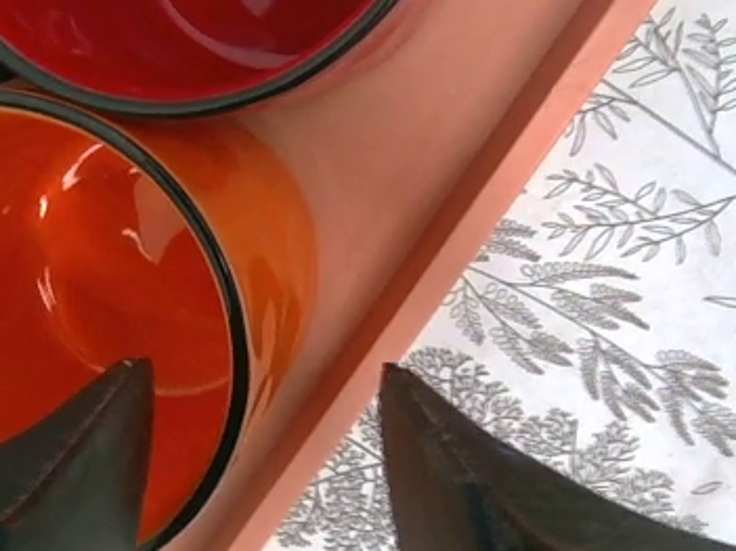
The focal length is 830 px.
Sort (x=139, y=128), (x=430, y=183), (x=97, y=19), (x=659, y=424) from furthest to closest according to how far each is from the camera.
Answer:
1. (x=659, y=424)
2. (x=430, y=183)
3. (x=97, y=19)
4. (x=139, y=128)

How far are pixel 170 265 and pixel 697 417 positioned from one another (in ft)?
0.479

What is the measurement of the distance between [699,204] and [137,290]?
0.478 ft

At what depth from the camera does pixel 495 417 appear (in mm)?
235

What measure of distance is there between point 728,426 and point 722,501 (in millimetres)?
22

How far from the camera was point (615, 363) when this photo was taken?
22.8 cm

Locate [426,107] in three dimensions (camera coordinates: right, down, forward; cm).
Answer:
(1.4, -4.1, 20.3)

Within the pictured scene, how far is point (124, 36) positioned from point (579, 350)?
14.2 cm

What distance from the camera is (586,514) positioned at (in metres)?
0.084

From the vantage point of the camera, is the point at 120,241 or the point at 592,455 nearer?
the point at 120,241

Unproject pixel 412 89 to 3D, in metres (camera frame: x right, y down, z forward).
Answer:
(0.010, -0.045, 0.202)

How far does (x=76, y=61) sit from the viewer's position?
0.130 meters

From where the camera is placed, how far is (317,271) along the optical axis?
209 mm

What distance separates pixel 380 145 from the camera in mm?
206

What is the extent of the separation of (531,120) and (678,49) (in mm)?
53

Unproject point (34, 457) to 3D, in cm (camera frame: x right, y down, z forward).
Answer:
(-3.9, 2.2, 9.3)

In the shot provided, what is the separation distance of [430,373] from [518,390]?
0.024 m

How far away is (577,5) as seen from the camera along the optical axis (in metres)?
0.193

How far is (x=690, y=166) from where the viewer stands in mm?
215

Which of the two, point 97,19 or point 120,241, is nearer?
point 97,19

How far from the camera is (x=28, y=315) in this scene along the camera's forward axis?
0.202 meters

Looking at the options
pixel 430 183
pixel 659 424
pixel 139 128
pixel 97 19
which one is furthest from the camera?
pixel 659 424

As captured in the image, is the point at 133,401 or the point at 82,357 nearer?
the point at 133,401
